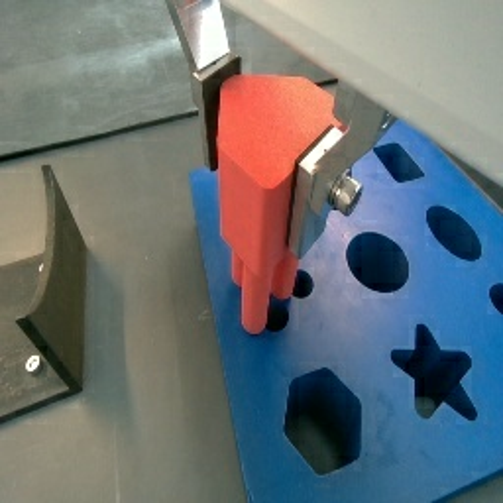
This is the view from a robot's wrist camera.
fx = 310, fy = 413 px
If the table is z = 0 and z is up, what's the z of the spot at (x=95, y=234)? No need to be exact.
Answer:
Its height is 0 cm.
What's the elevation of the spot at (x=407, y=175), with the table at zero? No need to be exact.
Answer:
It's 4 cm up.
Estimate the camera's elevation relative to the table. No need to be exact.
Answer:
It's 22 cm up.
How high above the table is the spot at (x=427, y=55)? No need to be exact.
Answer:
It's 19 cm up.
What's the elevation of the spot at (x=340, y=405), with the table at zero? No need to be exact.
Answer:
Its height is 3 cm.
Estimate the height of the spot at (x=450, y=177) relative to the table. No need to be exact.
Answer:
It's 5 cm up.
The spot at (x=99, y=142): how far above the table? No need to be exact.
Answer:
Its height is 0 cm.
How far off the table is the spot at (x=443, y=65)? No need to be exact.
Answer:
It's 19 cm up.
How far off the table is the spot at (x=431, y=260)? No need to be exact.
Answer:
It's 5 cm up.
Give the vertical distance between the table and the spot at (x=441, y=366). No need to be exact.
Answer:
Its height is 4 cm.
